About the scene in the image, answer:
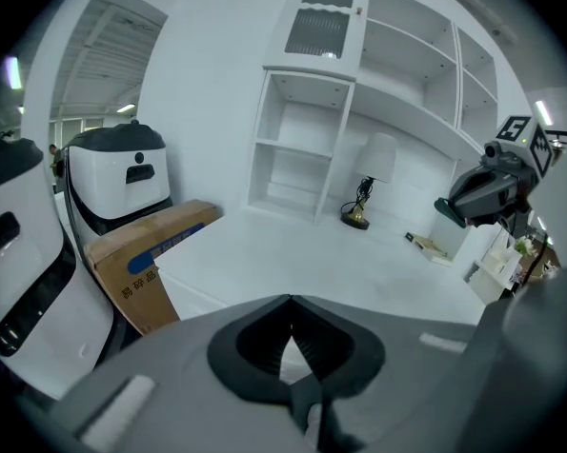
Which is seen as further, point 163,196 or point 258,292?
point 163,196

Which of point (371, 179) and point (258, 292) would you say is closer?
point (258, 292)

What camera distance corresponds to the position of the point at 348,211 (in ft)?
2.178

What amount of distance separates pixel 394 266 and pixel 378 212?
14.81 inches

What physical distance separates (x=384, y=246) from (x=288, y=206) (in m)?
0.417

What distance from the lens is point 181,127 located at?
70.4 cm

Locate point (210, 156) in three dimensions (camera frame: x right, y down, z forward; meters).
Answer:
(-0.430, -0.406, 0.743)

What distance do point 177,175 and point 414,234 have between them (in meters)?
1.505

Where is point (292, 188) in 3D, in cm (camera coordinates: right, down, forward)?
(4.2, -18.6, 69.3)

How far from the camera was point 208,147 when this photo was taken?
2.371ft

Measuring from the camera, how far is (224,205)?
2.757 ft

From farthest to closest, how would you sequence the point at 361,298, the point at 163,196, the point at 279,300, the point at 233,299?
the point at 163,196 → the point at 361,298 → the point at 233,299 → the point at 279,300

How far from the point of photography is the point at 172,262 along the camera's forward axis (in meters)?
0.233

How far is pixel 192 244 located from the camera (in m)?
0.292

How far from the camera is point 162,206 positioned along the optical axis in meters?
0.693

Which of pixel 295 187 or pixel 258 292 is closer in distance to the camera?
pixel 258 292

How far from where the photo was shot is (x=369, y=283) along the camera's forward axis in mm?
282

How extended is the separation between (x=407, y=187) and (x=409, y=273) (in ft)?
1.583

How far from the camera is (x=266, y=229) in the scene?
420mm

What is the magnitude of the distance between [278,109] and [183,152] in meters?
0.680

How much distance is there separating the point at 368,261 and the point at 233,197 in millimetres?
738

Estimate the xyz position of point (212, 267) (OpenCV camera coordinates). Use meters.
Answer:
(-0.132, 0.077, 0.247)

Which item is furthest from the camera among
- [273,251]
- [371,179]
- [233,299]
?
[371,179]
